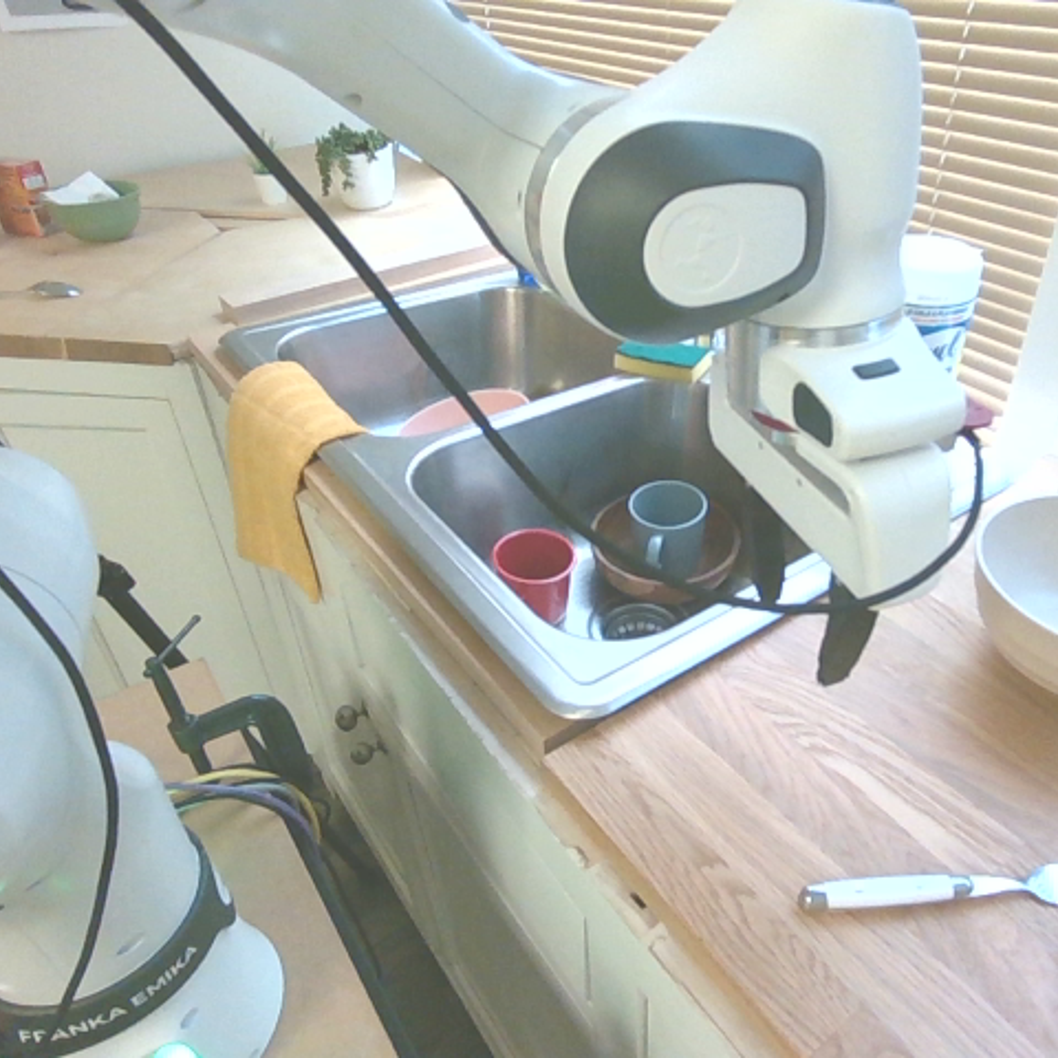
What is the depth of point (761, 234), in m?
0.335
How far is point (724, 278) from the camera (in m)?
0.339
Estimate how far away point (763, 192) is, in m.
0.326
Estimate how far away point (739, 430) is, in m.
0.517
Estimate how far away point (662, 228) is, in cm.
32.0
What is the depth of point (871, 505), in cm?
38.3
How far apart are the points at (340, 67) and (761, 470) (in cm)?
28.8
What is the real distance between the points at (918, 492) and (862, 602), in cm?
9.6
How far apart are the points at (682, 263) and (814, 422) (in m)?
0.103
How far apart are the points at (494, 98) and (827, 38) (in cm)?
14.9
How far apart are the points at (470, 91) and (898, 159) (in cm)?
18.8
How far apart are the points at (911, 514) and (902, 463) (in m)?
0.023
